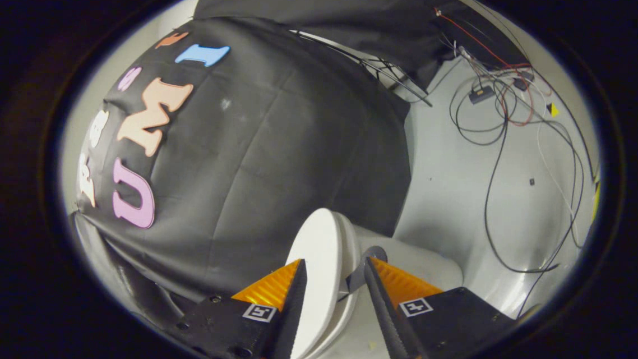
what is distance between the spot at [291, 128] and the pale floor near [455, 198]
Answer:
21.3 in
Estimate the true distance between the spot at [410, 202] and the spot at [195, 259].
Answer:
33.9 in
How far away does the pale floor near [455, 198] sit from the point where this was shot?
Answer:
15.3 in
the spot at [258, 193] further from lens than the spot at [479, 222]
Yes or no?
Answer:
yes
What's the depth of the spot at [291, 128] in this frame?
Answer:
21.3 in
I want to know how far the spot at [350, 130] is from the camera.
Answer:
23.1 in
For this image, determine the depth of the spot at [195, 259].
Answer:
20.3 in
Report the depth value at the spot at [372, 217].
Answer:
23.5 in
